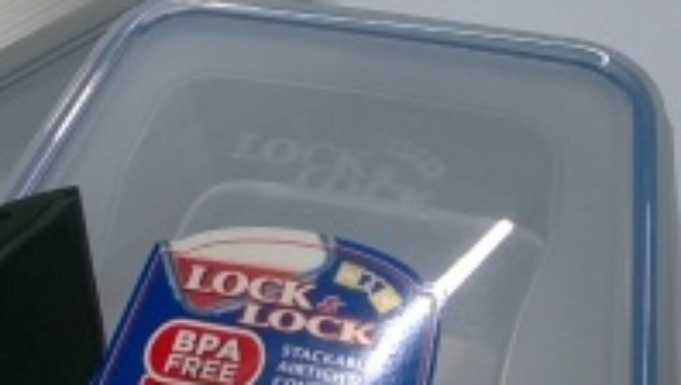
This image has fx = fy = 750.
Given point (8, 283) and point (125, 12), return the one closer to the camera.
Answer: Going with point (8, 283).
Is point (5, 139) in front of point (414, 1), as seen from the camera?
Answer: yes
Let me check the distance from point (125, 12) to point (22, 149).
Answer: That's roughly 66 mm.
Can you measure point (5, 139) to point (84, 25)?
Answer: Roughly 51 mm.
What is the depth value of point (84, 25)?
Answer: Around 272 mm.
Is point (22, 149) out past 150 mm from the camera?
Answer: yes
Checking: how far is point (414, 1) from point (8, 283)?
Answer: Close to 234 mm.
